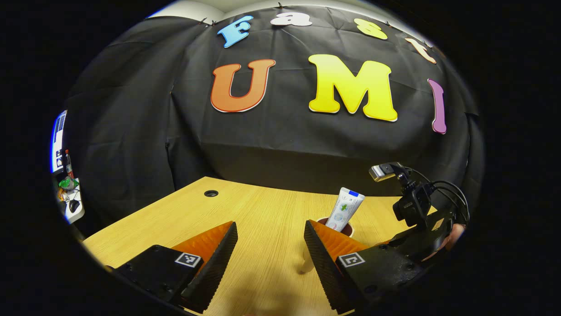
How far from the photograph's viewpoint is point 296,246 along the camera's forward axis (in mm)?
248

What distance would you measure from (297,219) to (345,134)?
34.8 centimetres

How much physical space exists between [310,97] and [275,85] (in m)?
0.142

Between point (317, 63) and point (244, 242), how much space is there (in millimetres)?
666

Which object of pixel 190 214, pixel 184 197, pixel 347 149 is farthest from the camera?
pixel 347 149

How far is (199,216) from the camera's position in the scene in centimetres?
30.9

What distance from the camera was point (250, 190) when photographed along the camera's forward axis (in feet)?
1.648

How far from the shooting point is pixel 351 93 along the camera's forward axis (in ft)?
1.418

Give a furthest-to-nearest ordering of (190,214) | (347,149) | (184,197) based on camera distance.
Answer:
(347,149), (184,197), (190,214)

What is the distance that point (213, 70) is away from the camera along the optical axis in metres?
0.504

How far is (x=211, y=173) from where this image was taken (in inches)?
23.59

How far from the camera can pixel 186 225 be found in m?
0.258

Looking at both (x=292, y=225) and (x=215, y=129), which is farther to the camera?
(x=215, y=129)

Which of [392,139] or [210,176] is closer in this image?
[392,139]

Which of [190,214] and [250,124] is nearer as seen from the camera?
[190,214]

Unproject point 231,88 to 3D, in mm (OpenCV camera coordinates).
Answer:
(-196, -323, 509)

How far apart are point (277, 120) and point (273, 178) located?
241 mm

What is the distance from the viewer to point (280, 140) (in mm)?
508

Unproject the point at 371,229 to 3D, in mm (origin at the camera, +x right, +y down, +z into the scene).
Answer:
(242, 205, 286)

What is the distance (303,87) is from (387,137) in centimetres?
37.2

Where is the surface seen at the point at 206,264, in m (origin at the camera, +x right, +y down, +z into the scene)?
(-0.045, 0.074, 0.058)

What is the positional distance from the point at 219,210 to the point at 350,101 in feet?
1.905

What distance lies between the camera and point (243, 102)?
1.676 ft
